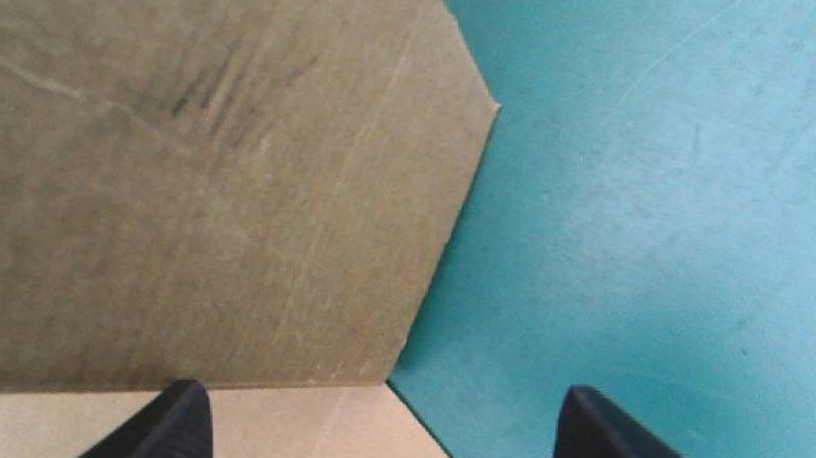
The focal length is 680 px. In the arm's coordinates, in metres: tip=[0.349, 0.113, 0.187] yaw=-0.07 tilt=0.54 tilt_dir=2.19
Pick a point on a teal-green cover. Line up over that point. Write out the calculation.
Teal-green cover: pixel (631, 251)
Spot straight below the gripper: (498, 365)
Gap right in the image: about 0.041 m
Gap up in the image: about 0.038 m
Image right, in the arm's axes = (cos(yaw), sin(yaw)) = (cos(-0.07), sin(-0.07)) = (0.998, -0.070)
Image up, in the arm's axes = (-sin(yaw), cos(yaw)) = (0.070, 0.998)
Move = gap right * image right + gap up * image up = 0.041 * (0.998, -0.070) + 0.038 * (0.070, 0.998) = (0.044, 0.035) m
New position = tip + move = (0.349, 0.113) + (0.044, 0.035) = (0.393, 0.148) m
Length of the move = sqrt(0.044^2 + 0.035^2) = 0.056 m
Lined up before moving (within 0.02 m)? 0.056 >= 0.02, so no
